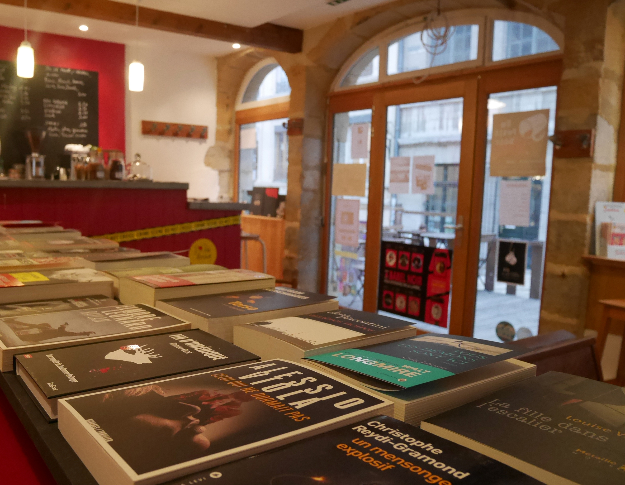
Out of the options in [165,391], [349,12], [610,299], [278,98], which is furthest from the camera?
[278,98]

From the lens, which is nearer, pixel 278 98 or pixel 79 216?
pixel 79 216

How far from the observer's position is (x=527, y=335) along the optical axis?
3404 mm

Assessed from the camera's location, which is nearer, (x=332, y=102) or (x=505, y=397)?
(x=505, y=397)

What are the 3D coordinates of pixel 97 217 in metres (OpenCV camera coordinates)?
(-1.55, -0.18, 3.61)

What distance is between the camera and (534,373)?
0.69 metres

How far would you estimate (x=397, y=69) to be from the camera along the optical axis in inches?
167

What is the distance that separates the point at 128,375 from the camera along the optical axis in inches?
24.6

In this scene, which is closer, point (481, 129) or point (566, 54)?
point (566, 54)

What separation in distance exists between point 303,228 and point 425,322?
1.51m

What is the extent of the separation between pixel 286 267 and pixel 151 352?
4266 millimetres

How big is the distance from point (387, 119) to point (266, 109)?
78.3 inches

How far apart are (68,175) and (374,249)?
276 centimetres

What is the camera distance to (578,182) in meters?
2.90

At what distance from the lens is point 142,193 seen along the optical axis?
3.79 metres

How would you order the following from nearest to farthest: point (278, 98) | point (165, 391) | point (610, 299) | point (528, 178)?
point (165, 391), point (610, 299), point (528, 178), point (278, 98)

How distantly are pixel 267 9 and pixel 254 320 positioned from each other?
11.8ft

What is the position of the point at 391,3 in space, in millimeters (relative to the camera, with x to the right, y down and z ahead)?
(631, -1914, 4023)

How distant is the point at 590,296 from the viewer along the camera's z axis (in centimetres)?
297

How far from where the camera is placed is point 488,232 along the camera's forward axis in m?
3.60

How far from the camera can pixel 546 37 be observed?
3279 millimetres

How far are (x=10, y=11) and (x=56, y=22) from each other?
42 centimetres

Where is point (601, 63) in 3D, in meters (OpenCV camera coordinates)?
(1.59, -0.98, 2.76)
